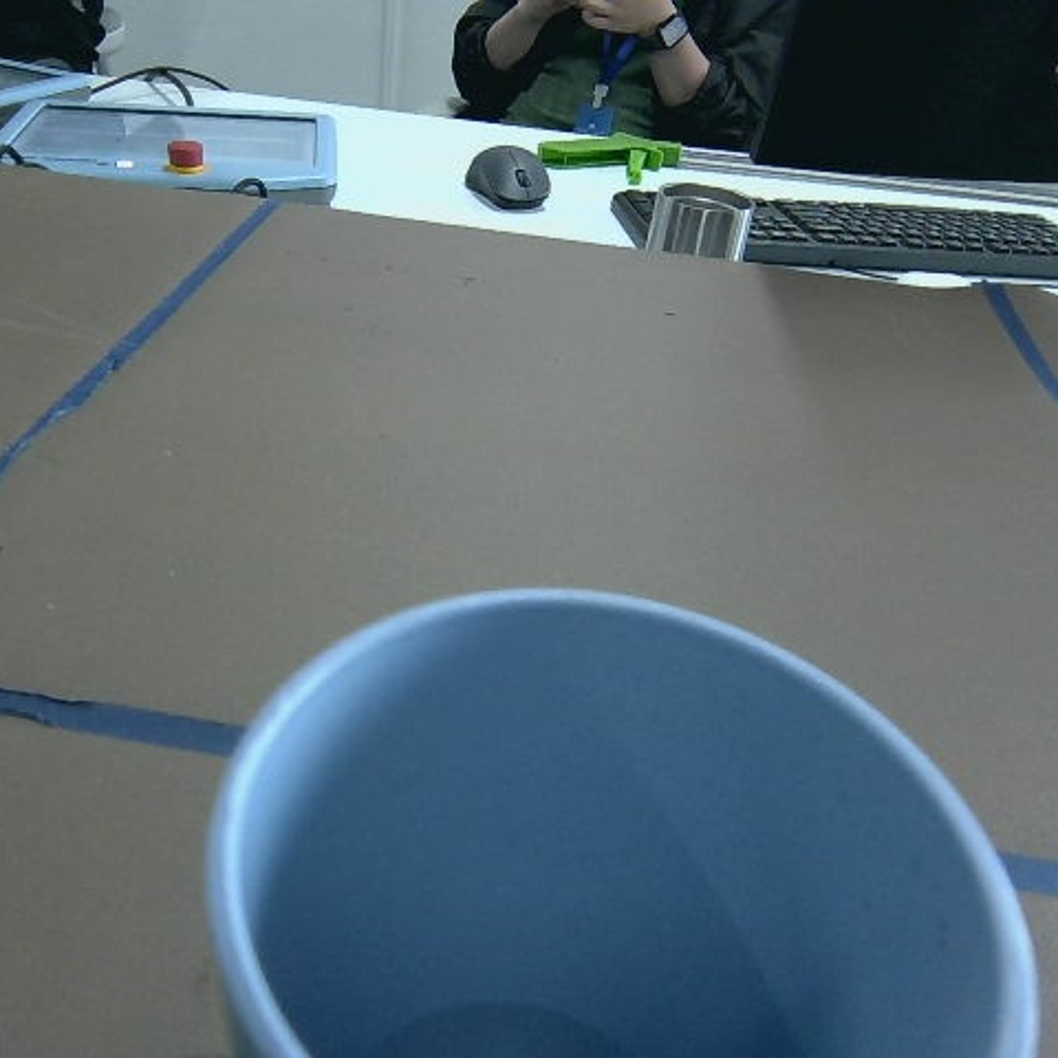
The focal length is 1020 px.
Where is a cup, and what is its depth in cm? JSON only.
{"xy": [534, 821], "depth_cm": 14.8}
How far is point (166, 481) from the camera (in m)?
0.340
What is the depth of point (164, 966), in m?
0.198
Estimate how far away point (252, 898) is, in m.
0.112
